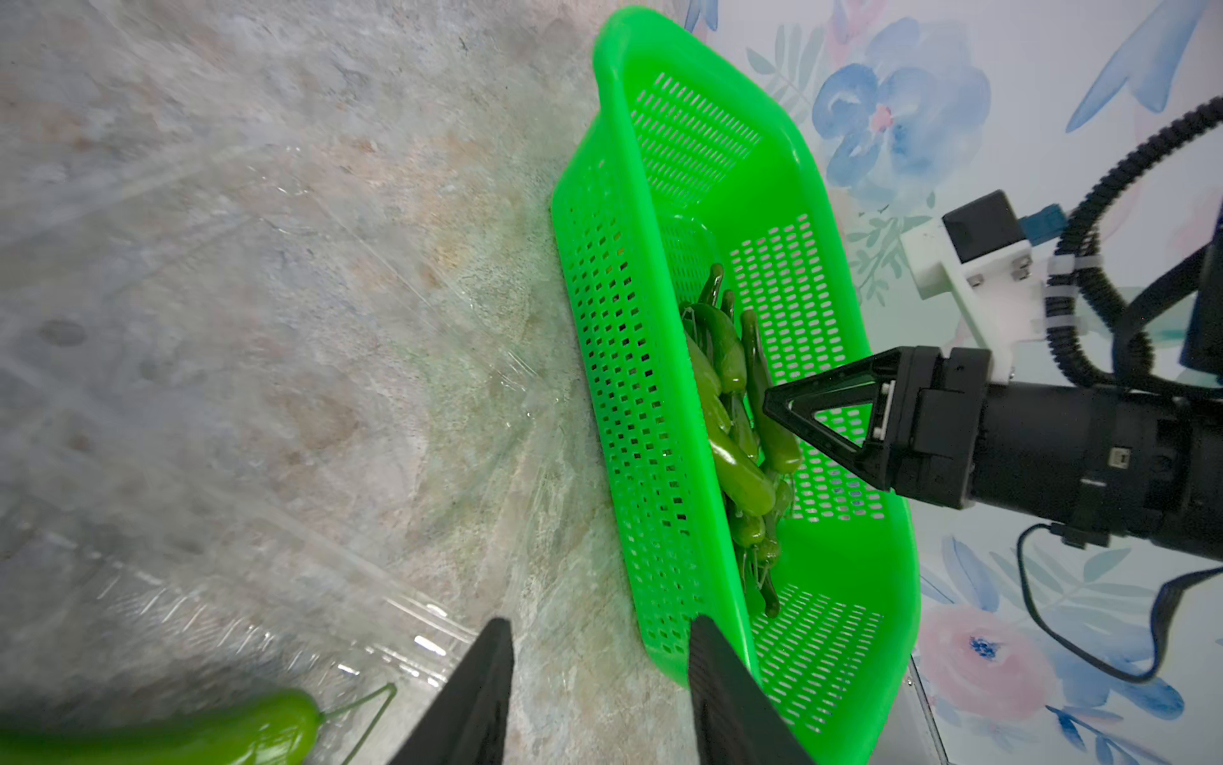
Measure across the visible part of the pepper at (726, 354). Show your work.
Actual size ~ 6.0 cm
Edge pixels: (709, 305), (740, 391)
Apparent size = sqrt((740 - 709)**2 + (391 - 305)**2) = 91 px
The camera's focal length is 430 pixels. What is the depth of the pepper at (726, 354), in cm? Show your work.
Distance = focal length * actual size / apparent size = 430 * 6.0 / 91 = 28.4 cm
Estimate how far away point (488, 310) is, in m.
0.23
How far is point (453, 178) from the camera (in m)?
0.24
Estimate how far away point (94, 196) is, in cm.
14.1
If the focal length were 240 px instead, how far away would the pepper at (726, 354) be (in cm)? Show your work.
Distance = focal length * actual size / apparent size = 240 * 6.0 / 91 = 15.8 cm
